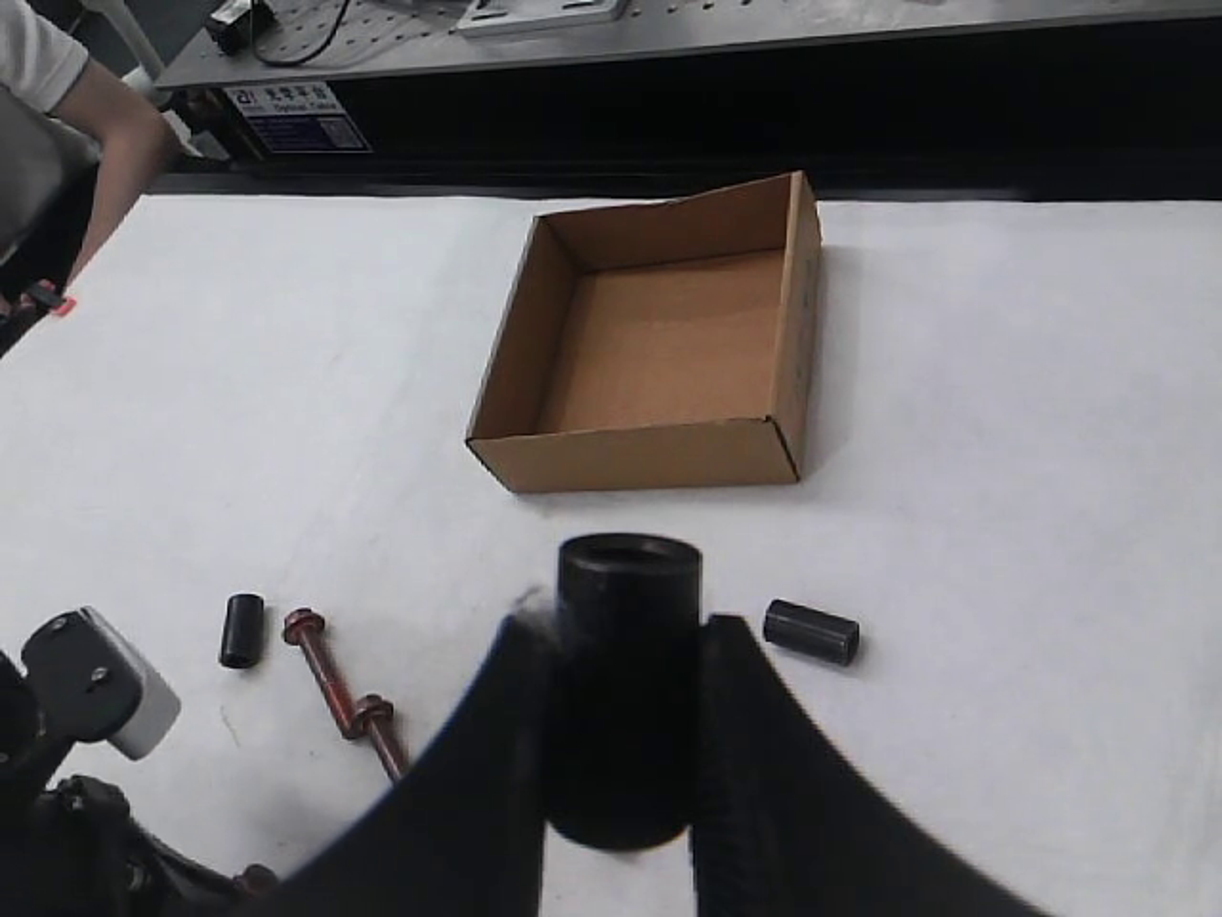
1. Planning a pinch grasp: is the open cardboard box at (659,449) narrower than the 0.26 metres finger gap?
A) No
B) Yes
B)
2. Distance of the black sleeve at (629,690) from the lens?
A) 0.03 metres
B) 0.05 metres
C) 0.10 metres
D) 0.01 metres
C)
